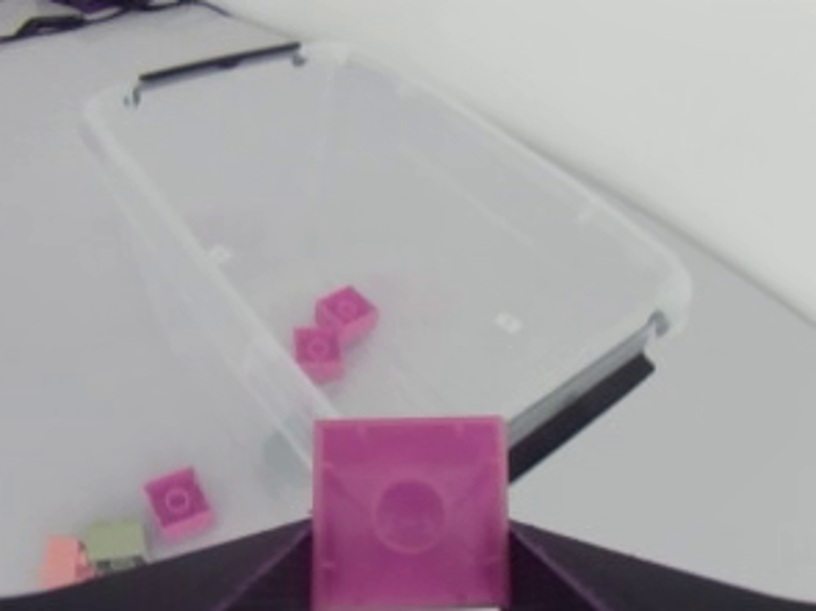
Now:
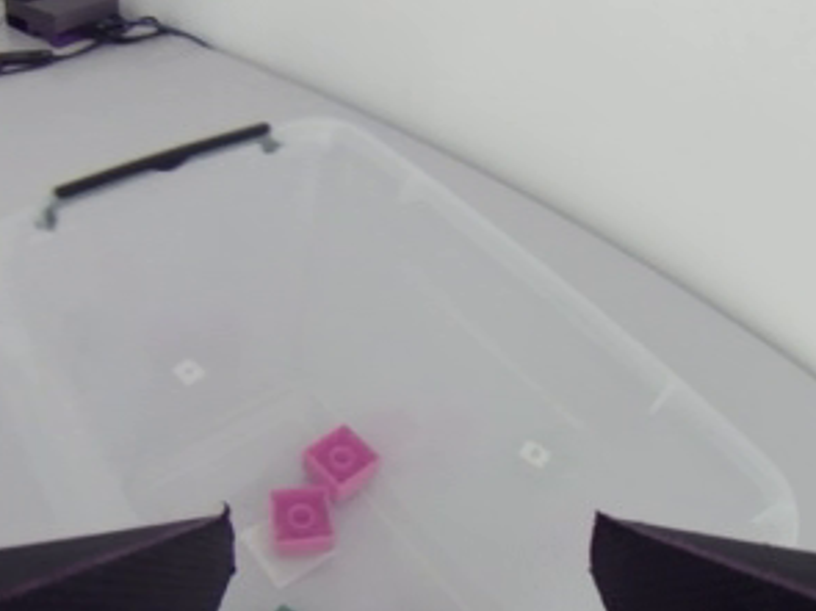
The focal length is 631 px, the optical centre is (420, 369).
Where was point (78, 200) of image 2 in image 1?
[158, 86]
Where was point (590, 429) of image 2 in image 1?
[536, 246]
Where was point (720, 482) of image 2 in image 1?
[632, 271]
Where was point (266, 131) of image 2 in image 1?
[297, 48]
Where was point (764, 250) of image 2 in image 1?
[713, 176]
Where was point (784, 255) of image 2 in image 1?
[730, 181]
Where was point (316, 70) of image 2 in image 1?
[325, 33]
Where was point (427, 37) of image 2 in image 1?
[422, 2]
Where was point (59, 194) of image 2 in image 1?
[143, 80]
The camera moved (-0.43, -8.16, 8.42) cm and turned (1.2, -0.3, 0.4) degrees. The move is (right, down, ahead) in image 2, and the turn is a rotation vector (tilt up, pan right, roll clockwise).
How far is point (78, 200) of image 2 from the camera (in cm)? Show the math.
In image 1: (158, 86)
Lens distortion: too large to triangulate
Estimated depth: about 22.7 cm
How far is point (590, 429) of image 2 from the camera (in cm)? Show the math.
In image 1: (536, 246)
Lens distortion: small
With the camera's turn undone = (536, 246) rotated by (-1.2, 0.3, -0.4) degrees = (538, 259)
Disparity in y = 259 - 429 = -170 px
Pixels from centre = 259 - 369 = -110 px
Depth = (focal length * move down - pixels from centre * move ahead) / disparity = (631 * (-8.16) - (-110) * 8.42) / (-170) = (-5148.96 - (-926.2)) / (-170) = -4222.76 / (-170) = 24.8 cm
